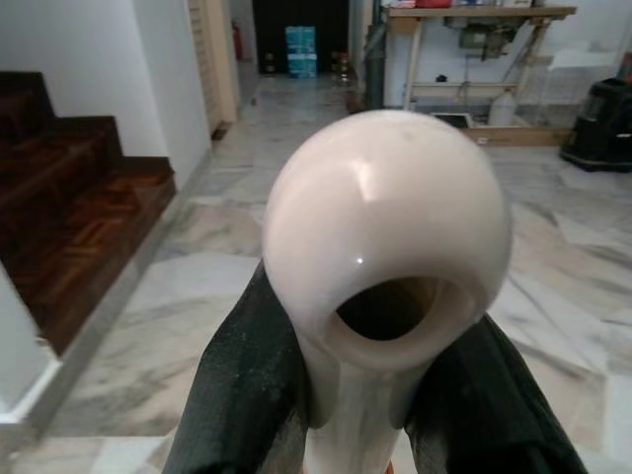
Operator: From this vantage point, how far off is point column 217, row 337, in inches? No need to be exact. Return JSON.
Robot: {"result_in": 3}
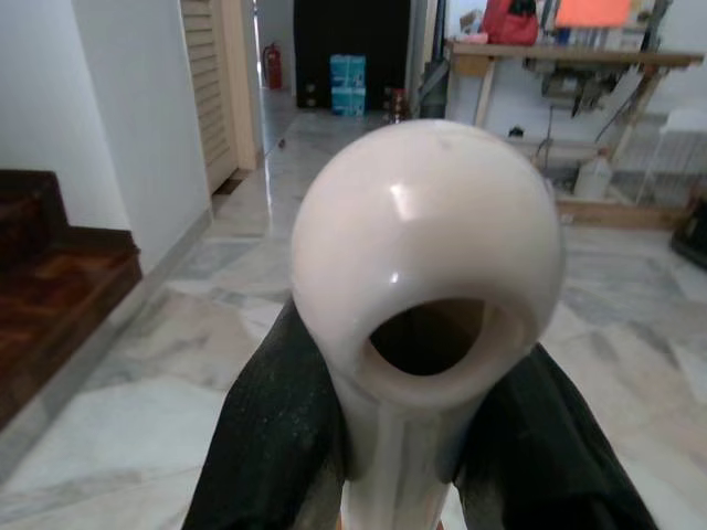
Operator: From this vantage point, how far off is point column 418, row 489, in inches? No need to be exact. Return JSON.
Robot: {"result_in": 3}
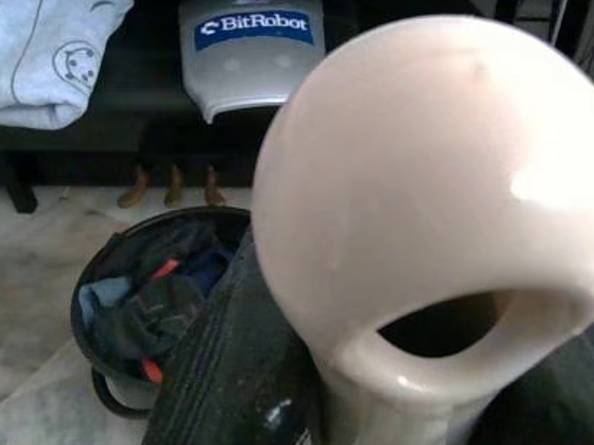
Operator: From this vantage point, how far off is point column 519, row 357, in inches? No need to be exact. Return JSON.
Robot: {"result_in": 2}
